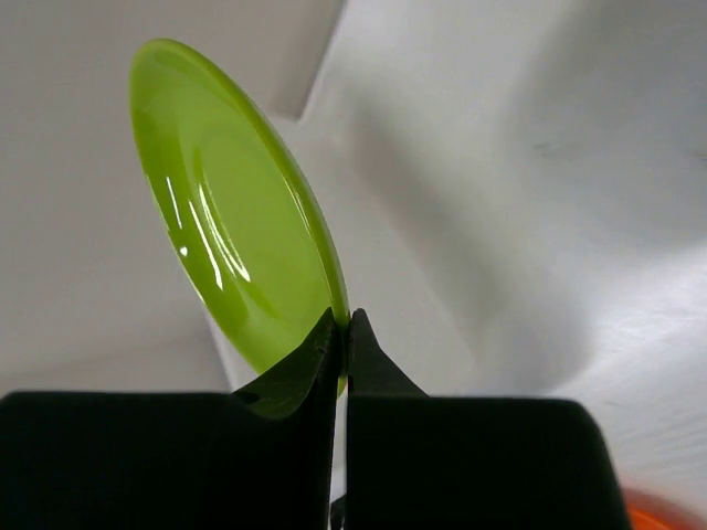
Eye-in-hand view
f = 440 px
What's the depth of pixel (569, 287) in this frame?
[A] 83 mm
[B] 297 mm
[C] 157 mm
[B] 297 mm
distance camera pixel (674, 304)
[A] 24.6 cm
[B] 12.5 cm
[A] 24.6 cm
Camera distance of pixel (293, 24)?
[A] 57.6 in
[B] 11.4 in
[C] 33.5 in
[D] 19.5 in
[D] 19.5 in
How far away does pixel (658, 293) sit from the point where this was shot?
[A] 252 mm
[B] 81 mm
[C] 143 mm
[A] 252 mm
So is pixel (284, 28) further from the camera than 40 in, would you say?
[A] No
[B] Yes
[A] No
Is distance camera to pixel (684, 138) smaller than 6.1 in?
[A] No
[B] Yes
[A] No
